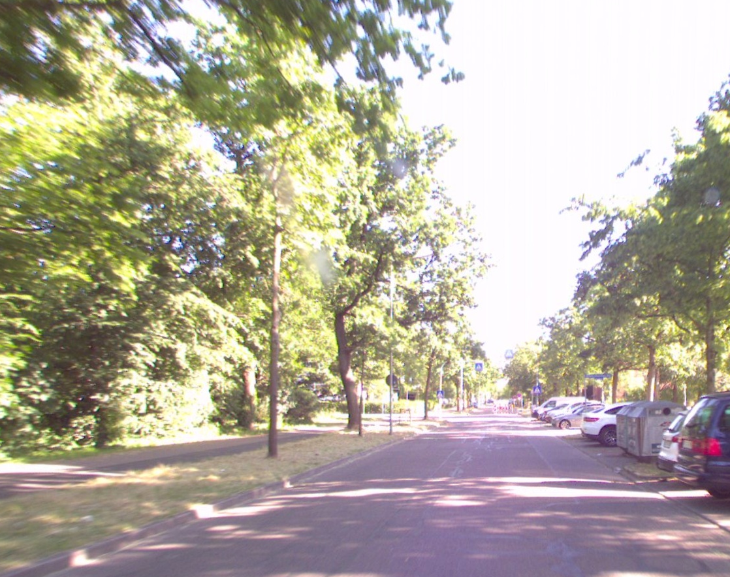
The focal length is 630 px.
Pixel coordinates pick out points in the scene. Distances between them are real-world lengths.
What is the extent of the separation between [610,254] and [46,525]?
11624 mm

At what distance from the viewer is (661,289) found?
1479 cm

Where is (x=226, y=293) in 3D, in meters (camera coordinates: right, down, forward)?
(-5.48, 0.36, 28.91)

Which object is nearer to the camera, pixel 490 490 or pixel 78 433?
pixel 490 490

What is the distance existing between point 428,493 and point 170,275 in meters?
16.9

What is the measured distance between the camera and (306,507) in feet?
33.1

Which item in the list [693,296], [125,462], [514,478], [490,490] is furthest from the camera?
[125,462]

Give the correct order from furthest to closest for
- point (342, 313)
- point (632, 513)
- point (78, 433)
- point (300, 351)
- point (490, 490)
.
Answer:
point (300, 351) → point (342, 313) → point (78, 433) → point (490, 490) → point (632, 513)

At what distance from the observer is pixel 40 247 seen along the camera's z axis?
13.5 metres

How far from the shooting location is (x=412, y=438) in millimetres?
29171

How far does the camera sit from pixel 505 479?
12.1 meters

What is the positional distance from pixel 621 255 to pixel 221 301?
17.5 metres

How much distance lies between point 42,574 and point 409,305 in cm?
3116

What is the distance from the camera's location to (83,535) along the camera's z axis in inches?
320

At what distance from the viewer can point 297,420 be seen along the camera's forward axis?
141 ft

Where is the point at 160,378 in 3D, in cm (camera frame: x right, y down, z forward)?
(-731, 343, 2548)

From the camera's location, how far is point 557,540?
21.0 feet

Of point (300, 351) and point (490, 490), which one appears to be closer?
point (490, 490)

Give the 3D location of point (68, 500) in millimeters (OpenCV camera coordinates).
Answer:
(-4430, 3277, 10478)

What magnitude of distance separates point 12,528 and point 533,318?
4811 cm

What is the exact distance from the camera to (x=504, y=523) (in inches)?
297

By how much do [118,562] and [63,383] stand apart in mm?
19677

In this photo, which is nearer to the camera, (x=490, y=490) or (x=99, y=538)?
(x=99, y=538)
